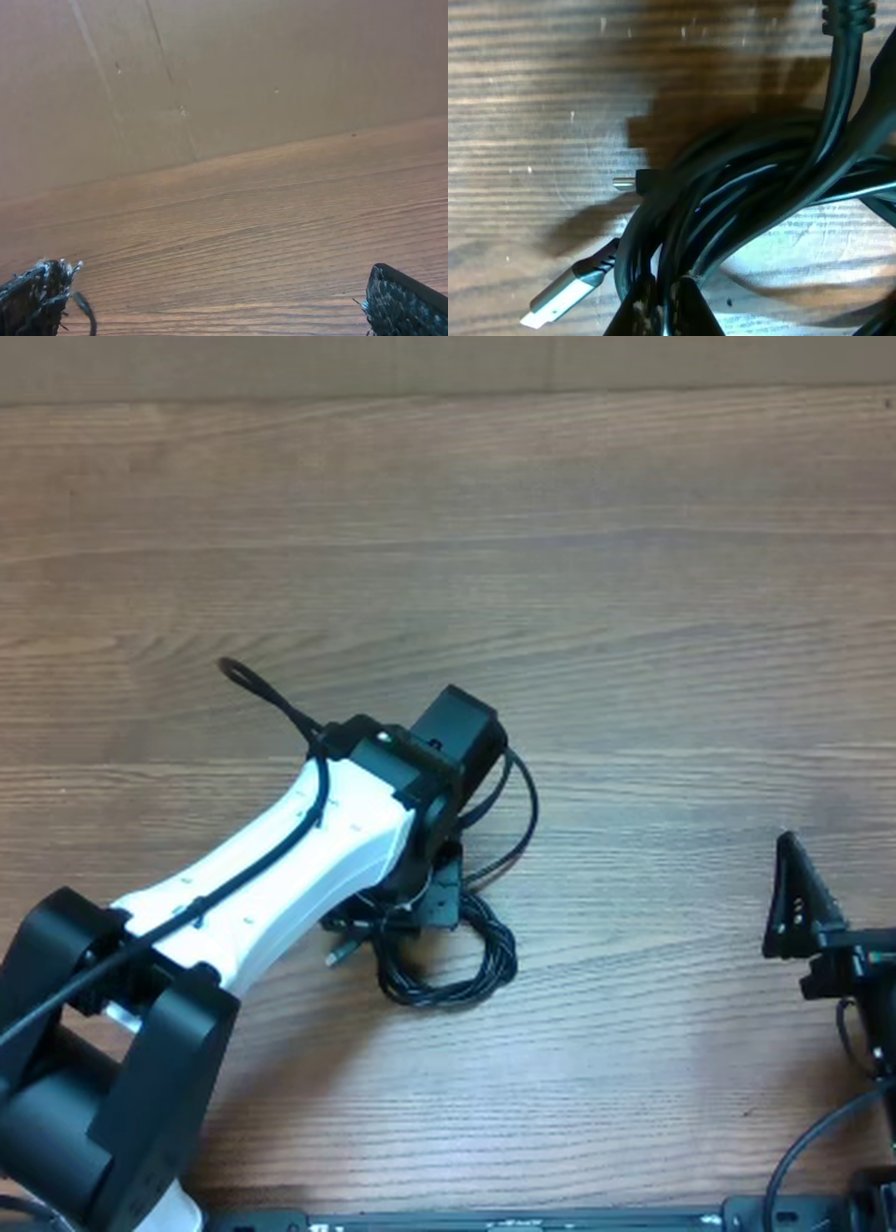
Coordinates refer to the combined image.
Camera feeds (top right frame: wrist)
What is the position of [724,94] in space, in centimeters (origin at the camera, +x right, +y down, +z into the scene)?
(1.4, -2.0, 10.3)

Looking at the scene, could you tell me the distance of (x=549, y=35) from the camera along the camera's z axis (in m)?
0.098

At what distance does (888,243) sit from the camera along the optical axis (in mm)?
124

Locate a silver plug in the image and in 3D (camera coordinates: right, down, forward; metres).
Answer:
(568, 292), at (-0.037, 0.044, 0.139)

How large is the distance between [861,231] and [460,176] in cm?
12.9

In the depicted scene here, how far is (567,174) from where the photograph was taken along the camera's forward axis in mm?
120

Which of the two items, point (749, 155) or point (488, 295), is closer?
point (749, 155)

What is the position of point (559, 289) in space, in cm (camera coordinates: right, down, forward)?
(-4.0, 4.4, 14.0)

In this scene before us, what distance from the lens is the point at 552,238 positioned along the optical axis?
0.134m

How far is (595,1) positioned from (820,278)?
0.112 m

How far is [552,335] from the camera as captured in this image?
16.1 cm

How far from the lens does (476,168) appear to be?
12.1 centimetres

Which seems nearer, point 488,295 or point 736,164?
point 736,164

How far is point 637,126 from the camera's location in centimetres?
11.0

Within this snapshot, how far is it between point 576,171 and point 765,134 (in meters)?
0.058

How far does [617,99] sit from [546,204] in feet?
0.148

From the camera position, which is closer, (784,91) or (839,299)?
(784,91)

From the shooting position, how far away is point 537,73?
104mm
